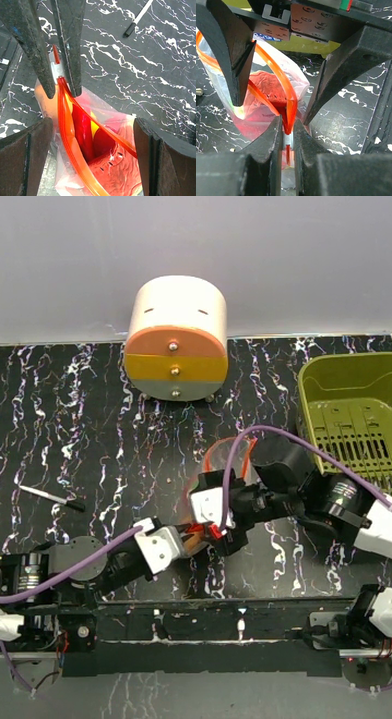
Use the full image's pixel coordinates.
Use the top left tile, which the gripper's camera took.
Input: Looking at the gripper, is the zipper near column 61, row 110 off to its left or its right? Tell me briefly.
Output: Should be left.
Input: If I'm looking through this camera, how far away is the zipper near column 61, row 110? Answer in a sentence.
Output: That's 4.8 in.
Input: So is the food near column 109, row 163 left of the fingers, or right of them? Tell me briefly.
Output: Right for the food near column 109, row 163.
